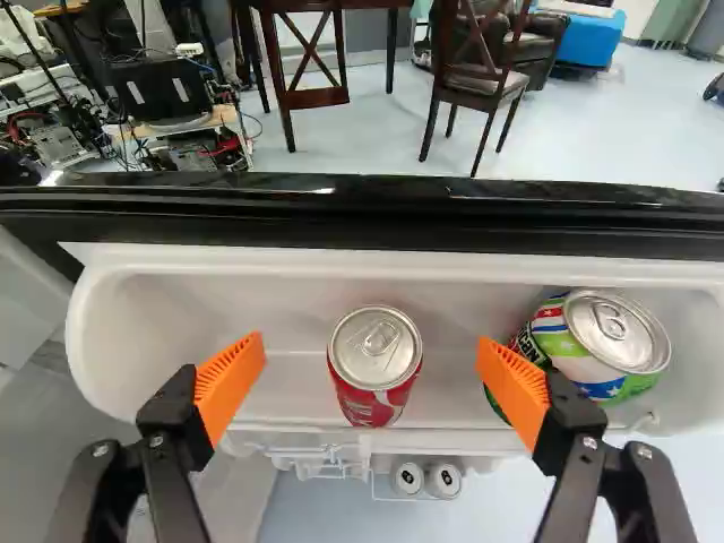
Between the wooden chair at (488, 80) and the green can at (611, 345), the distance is 1.64 m.
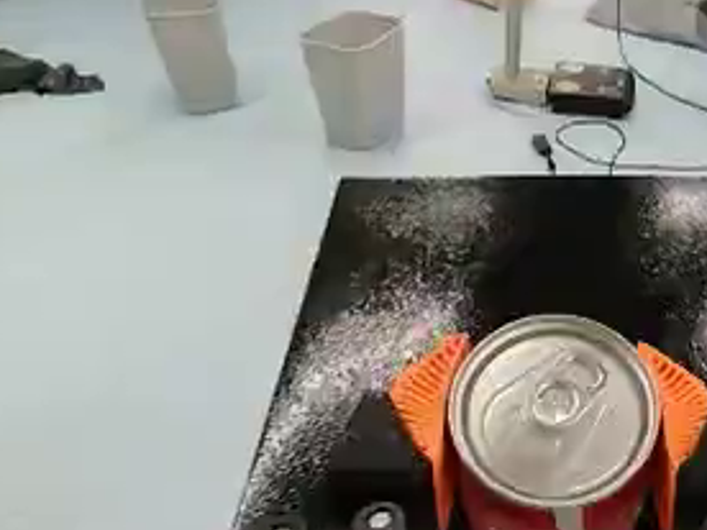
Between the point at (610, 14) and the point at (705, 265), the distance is 3.36 m.
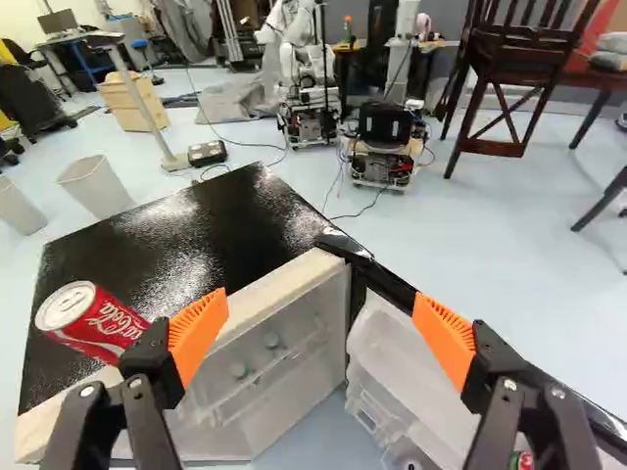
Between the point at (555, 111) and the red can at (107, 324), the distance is 4.12 m.
